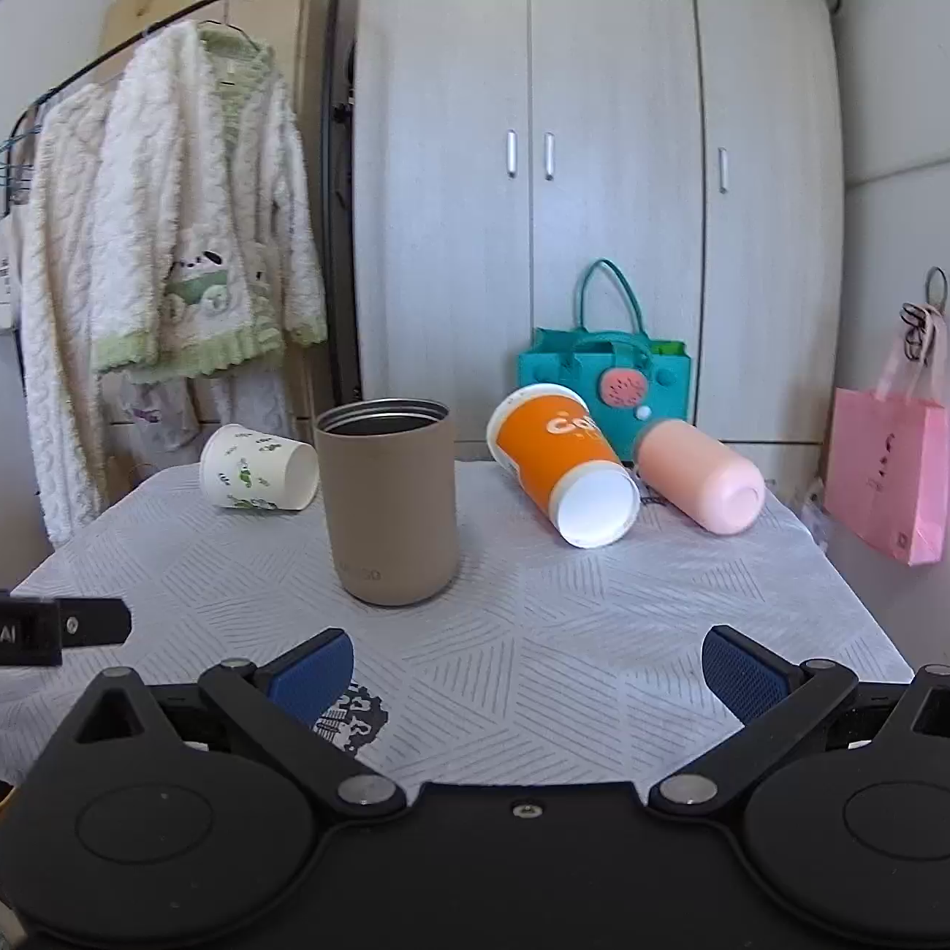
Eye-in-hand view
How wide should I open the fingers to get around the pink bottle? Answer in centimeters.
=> 5.8 centimetres
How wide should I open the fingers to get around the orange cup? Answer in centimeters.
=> 6.8 centimetres
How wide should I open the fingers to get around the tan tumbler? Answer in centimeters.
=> 7.0 centimetres
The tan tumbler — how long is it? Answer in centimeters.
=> 11.9 centimetres
